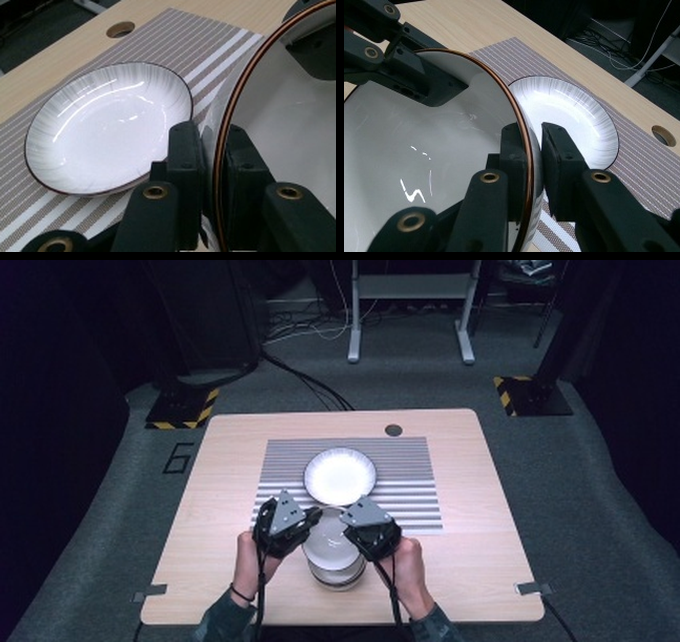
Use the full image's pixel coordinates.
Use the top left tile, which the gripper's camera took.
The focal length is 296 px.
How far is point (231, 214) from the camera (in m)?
0.07
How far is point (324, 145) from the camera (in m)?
0.15
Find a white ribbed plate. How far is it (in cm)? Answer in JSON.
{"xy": [109, 135], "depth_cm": 32.7}
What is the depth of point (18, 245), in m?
0.27
